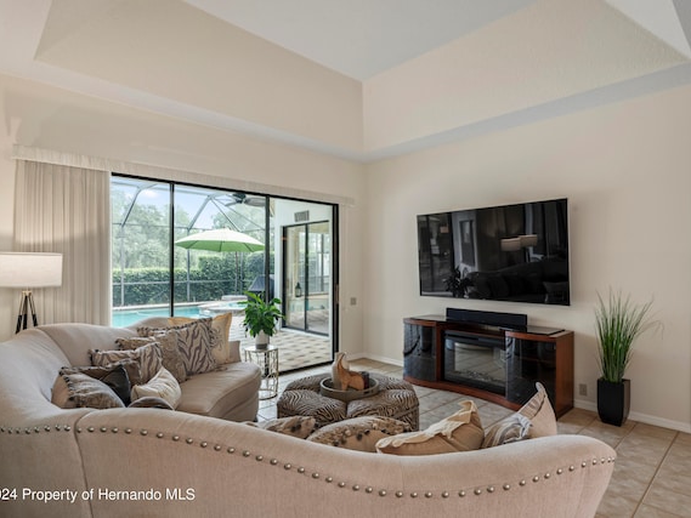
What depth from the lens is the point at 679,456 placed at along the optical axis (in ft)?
9.05

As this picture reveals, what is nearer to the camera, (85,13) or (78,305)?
(85,13)

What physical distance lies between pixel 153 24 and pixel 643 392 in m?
5.28

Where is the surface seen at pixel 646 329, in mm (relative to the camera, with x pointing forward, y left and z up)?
(3384, -2673, -624)

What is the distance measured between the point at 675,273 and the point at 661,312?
0.35 m

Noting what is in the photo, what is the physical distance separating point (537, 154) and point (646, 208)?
45.3 inches

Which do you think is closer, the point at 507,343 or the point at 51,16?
the point at 51,16

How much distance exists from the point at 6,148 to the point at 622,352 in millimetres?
5305

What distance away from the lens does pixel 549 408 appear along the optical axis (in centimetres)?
133

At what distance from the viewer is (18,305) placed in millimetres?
3245

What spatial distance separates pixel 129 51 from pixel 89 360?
2.47 meters

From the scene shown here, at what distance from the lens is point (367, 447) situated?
4.10 feet

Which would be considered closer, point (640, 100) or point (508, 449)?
point (508, 449)

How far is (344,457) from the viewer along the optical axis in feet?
3.23

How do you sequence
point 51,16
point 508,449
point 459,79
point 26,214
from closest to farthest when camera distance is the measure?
1. point 508,449
2. point 51,16
3. point 26,214
4. point 459,79

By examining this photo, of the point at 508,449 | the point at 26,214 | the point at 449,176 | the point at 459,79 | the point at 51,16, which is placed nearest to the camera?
the point at 508,449

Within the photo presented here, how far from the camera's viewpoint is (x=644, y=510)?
2170 millimetres

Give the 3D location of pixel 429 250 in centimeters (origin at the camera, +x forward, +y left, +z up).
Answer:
(490, -106, 11)

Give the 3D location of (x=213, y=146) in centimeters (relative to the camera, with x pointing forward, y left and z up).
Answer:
(435, 143, 123)

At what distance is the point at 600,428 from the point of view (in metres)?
3.26

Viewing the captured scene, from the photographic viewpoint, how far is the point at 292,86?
14.2 ft

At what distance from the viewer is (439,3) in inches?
127

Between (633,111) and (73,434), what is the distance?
176 inches
